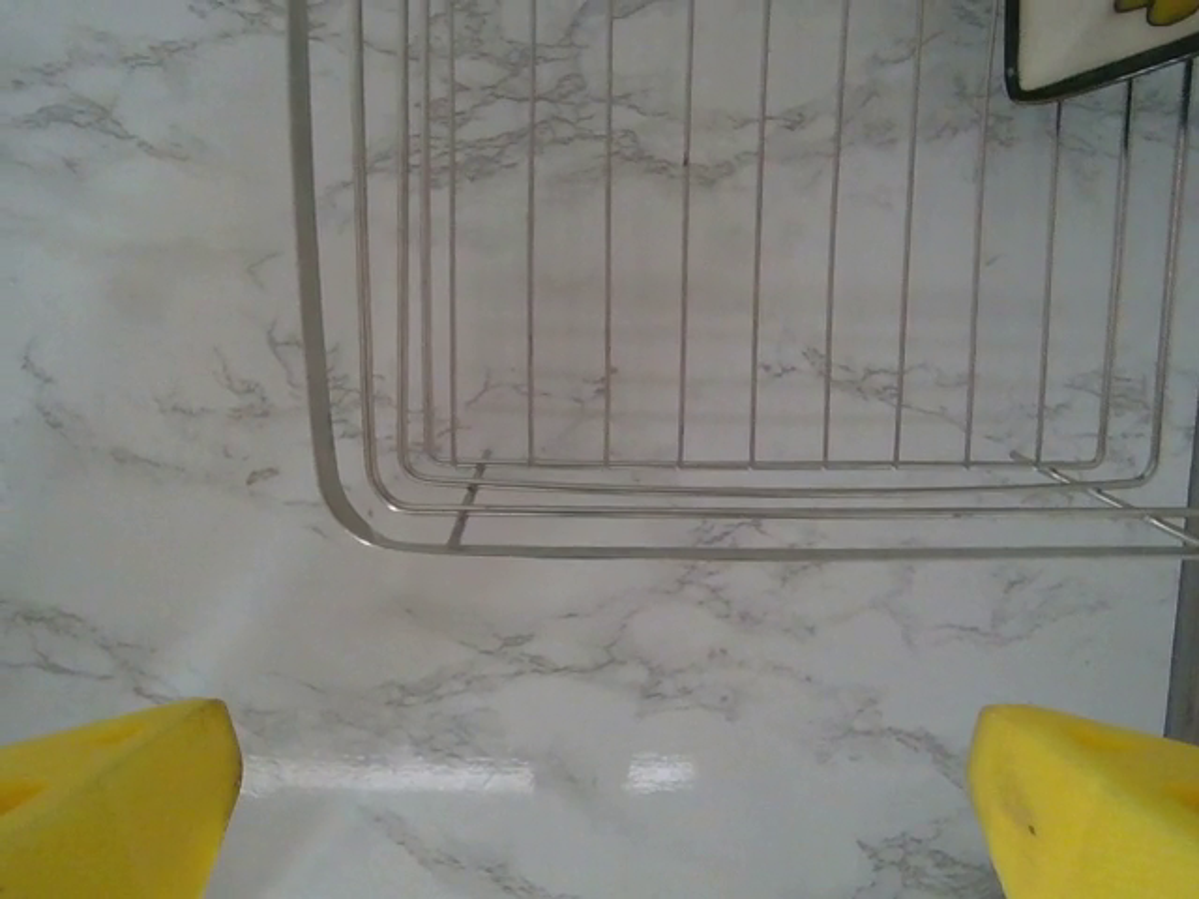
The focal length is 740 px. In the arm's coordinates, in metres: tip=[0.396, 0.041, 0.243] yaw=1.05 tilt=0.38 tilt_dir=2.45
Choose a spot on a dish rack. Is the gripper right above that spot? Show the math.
Dish rack: pixel (814, 300)
Spot straight below the gripper: (571, 512)
Error right in the picture ≈ 0.105 m
Error up in the picture ≈ 0.091 m
Picture right, in the arm's axes = (cos(yaw), sin(yaw)) = (cos(1.05), sin(1.05)) = (0.498, 0.867)
Picture up, in the arm's axes = (-sin(yaw), cos(yaw)) = (-0.867, 0.498)
Move = error right × picture right + error up × picture up = 0.105 × (0.498, 0.867) + 0.091 × (-0.867, 0.498) = (-0.027, 0.136) m
Goal = tip + move = (0.396, 0.041) + (-0.027, 0.136) = (0.369, 0.177) m
Length of the move = √((-0.027)² + 0.136²) = 0.139 m
Lined up (within 0.02 m)? 0.139 ≥ 0.02, so no
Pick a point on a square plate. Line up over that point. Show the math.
Square plate: pixel (1068, 47)
Spot straight below the gripper: (571, 512)
Error right in the picture ≈ 0.178 m
Error up in the picture ≈ 0.174 m
Picture right, in the arm's axes = (cos(yaw), sin(yaw)) = (cos(1.05), sin(1.05)) = (0.498, 0.867)
Picture up, in the arm's axes = (-sin(yaw), cos(yaw)) = (-0.867, 0.498)
Move = error right × picture right + error up × picture up = 0.178 × (0.498, 0.867) + 0.174 × (-0.867, 0.498) = (-0.062, 0.241) m
Goal = tip + move = (0.396, 0.041) + (-0.062, 0.241) = (0.334, 0.282) m
Length of the move = √((-0.062)² + 0.241²) = 0.249 m
Lined up before the move (within 0.02 m)? 0.249 ≥ 0.02, so no
